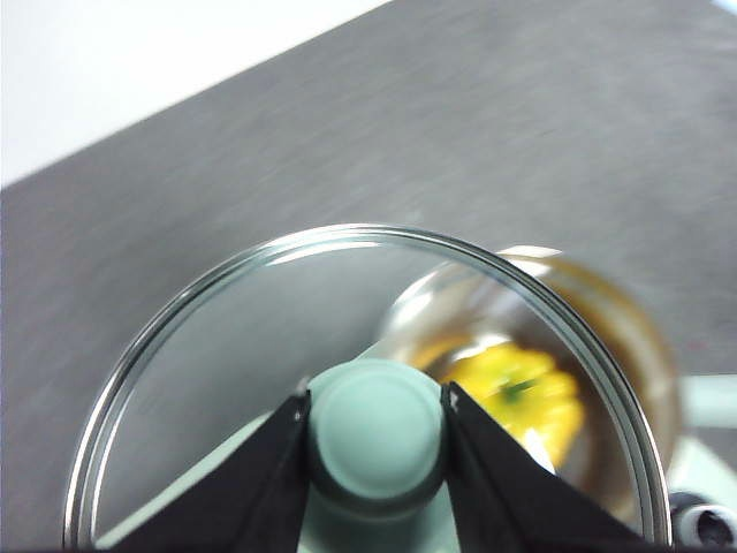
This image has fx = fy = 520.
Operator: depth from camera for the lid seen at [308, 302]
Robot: 44.4 centimeters
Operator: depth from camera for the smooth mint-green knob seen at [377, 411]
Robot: 10.6 centimeters
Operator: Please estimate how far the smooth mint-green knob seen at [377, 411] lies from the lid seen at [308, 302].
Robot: 34.3 centimeters
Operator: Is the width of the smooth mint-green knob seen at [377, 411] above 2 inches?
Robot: no
